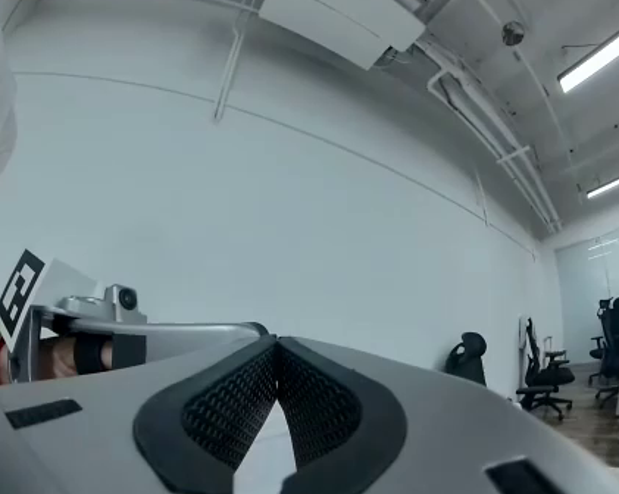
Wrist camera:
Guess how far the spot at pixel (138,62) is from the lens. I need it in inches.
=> About 28 inches.
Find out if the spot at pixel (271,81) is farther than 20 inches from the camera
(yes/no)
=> yes
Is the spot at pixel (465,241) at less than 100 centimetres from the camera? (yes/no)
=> no
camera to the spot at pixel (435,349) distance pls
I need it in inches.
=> 48 inches, roughly.
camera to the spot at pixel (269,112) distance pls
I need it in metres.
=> I'd estimate 1.01 metres.
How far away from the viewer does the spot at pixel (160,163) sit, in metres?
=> Its depth is about 0.71 metres.
